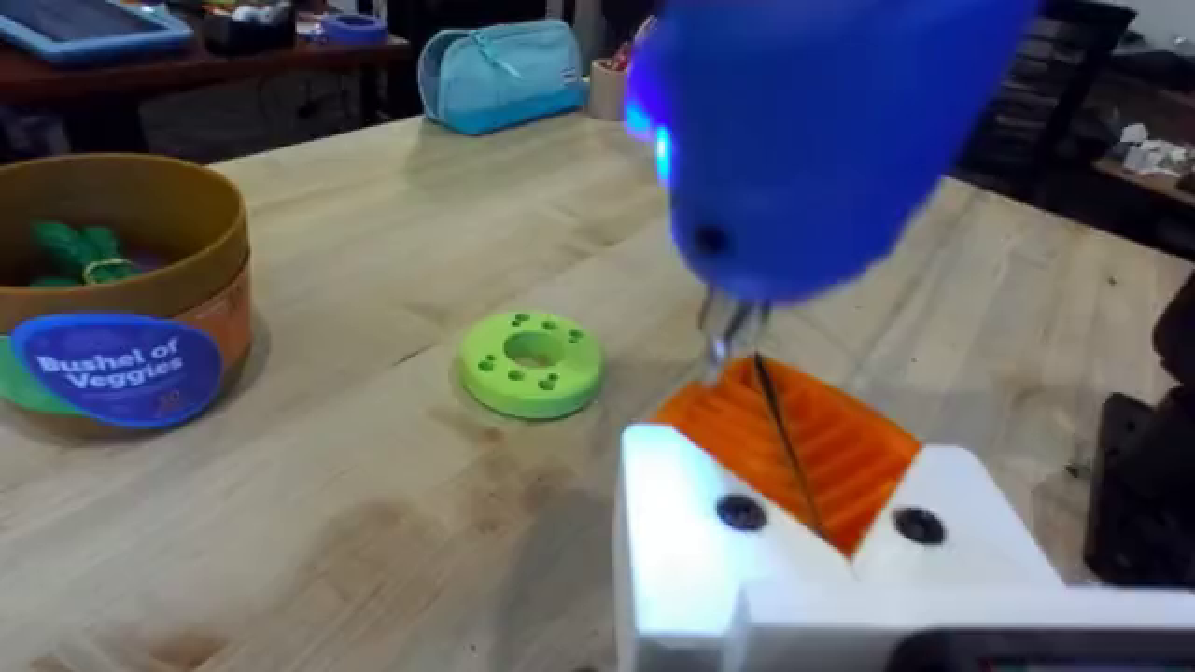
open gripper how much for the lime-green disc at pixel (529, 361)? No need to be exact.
Approximately 9 cm.
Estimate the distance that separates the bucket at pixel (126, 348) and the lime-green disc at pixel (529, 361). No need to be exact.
Approximately 22 cm.
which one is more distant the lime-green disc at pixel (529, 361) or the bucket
The lime-green disc.
